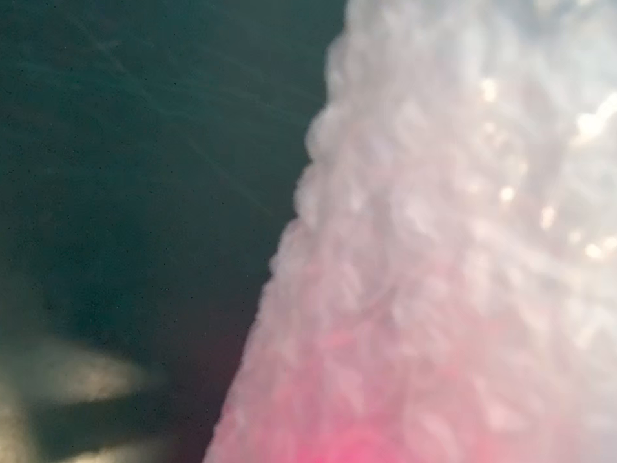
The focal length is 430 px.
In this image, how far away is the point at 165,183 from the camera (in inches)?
3.73

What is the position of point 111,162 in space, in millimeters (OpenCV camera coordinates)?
(-37, -13, 91)

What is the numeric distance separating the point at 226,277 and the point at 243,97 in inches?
1.52

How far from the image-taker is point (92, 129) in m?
0.088

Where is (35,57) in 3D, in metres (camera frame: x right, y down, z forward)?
(-0.046, -0.028, 0.082)

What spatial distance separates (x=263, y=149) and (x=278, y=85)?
0.045 ft

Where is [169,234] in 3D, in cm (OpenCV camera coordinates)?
(-2.9, 0.1, 9.8)

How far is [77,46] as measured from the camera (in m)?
0.083

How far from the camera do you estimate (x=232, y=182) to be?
10.0 cm

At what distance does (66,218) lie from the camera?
0.299ft

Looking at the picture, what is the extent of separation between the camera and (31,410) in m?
0.100

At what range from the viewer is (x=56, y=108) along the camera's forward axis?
85mm

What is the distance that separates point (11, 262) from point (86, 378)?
2.8 cm

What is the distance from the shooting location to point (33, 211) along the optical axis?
89 millimetres

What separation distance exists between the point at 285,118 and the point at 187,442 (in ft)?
0.261

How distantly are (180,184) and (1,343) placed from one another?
0.144 feet

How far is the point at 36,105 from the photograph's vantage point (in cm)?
8.4

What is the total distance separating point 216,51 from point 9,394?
77mm
